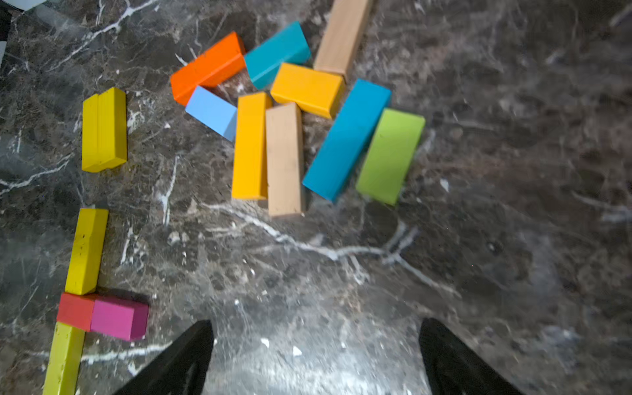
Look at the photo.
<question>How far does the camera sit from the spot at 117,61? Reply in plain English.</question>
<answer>The distance from the camera to the spot at 117,61 is 30.5 centimetres.</answer>
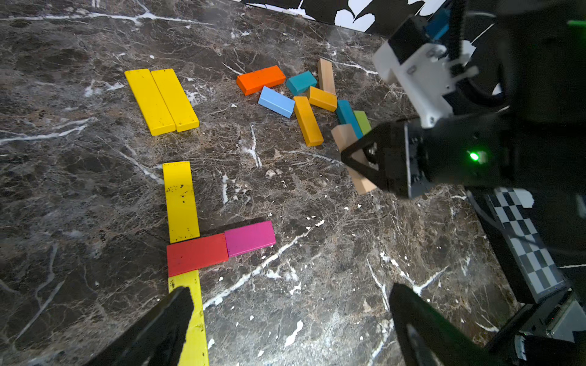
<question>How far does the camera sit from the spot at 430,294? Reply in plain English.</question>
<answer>The distance from the camera to the spot at 430,294 is 33.7 centimetres.</answer>
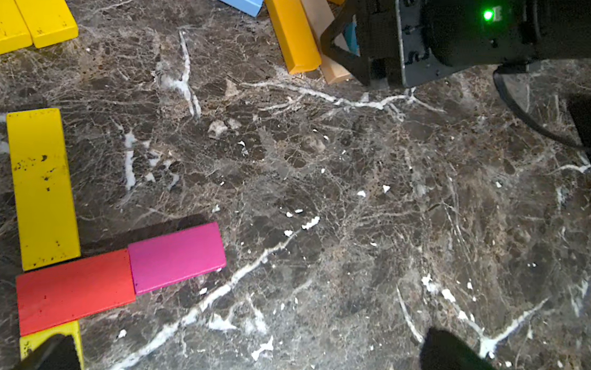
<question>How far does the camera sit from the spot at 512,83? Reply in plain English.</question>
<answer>The distance from the camera to the spot at 512,83 is 47.5 centimetres.</answer>
